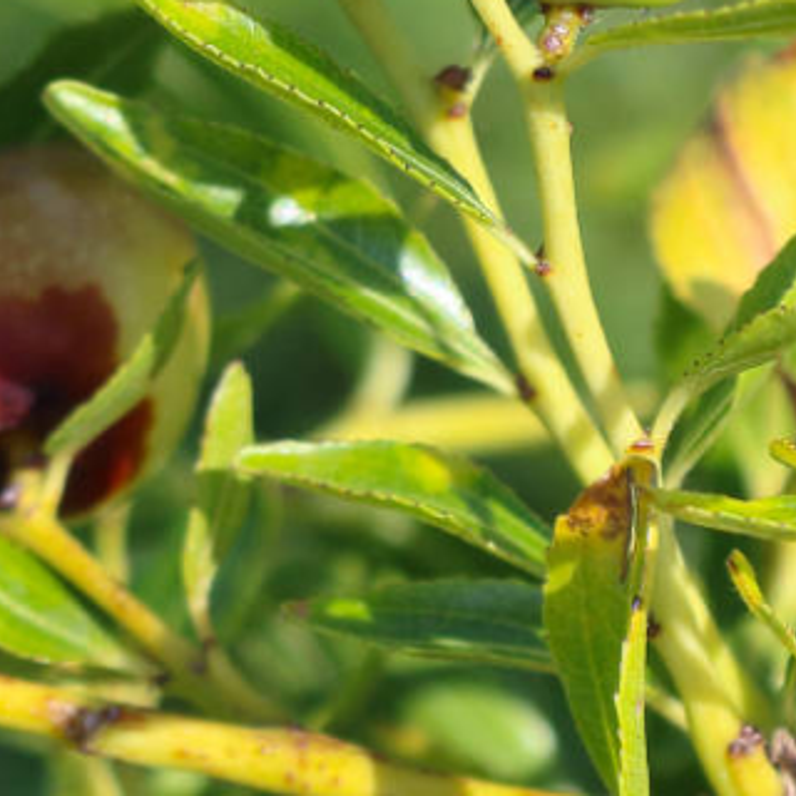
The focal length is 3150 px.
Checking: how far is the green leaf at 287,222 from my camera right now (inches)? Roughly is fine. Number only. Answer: 6
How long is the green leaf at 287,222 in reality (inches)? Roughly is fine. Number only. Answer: 1
